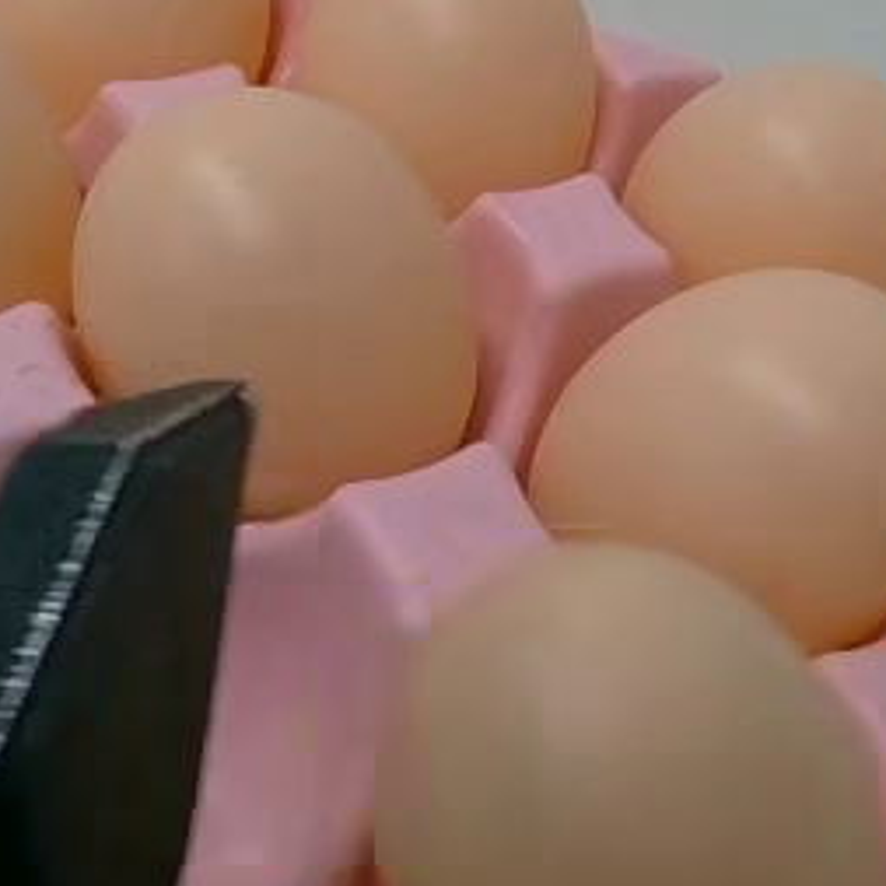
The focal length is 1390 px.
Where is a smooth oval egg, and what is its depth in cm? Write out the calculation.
Pixel: (257, 246)
Edges: (97, 360), (446, 233)
Span in pixels = sqrt((446 - 97)**2 + (360 - 233)**2) = 371 px
Actual span ~ 3.7 cm
Distance from the camera = focal length * actual span / span in pixels = 1390 * 3.7 / 371 = 13.9 cm
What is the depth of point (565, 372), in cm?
14.9
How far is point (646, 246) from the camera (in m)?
0.154
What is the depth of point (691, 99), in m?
0.176
